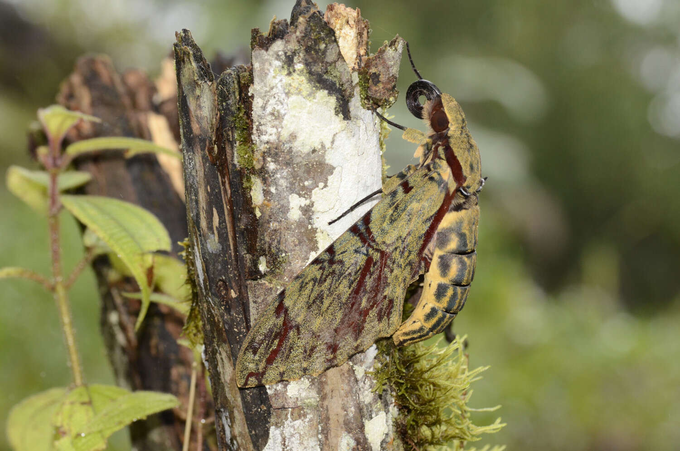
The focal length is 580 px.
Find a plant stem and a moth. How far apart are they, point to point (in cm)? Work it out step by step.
Plant stem: at (58, 268), depth ~ 13.9 cm
Moth: at (383, 259), depth ~ 10.5 cm
Offset in the image plane ~ 7.6 cm
Depth offset = 13.9 - 10.5 = 3.4 cm
Distance = sqrt(offset in the image plane**2 + depth offset**2) = sqrt(7.6**2 + 3.4**2) = 8.3 cm
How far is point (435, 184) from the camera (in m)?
0.111
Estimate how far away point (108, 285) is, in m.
0.167
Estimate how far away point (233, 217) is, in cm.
10.0
